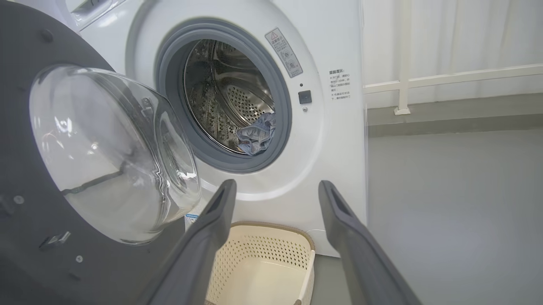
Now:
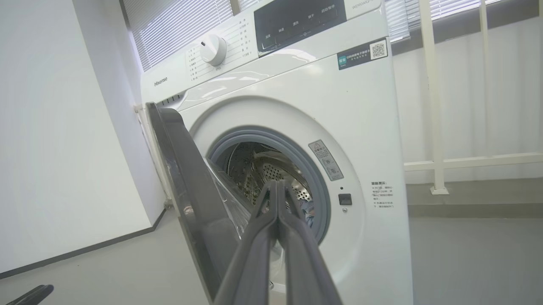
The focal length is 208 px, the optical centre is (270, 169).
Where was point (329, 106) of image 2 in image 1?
out of view
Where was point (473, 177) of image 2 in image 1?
[434, 97]
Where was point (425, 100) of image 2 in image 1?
[397, 12]
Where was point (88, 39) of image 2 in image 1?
out of view
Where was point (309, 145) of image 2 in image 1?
[266, 35]
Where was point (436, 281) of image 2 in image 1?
[390, 186]
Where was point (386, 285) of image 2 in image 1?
[342, 178]
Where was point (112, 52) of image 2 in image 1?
out of view
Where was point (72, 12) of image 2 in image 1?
out of view
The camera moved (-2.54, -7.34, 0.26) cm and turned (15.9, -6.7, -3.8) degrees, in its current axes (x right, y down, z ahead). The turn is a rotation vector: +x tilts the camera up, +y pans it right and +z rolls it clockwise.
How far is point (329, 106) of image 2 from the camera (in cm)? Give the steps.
Same point in image 1: out of view, so can't triangulate
Estimated depth ≈ 32.7 cm
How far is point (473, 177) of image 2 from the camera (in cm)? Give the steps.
Same point in image 1: (434, 97)
Lens distortion: too large to triangulate
Estimated depth ≈ 106.2 cm
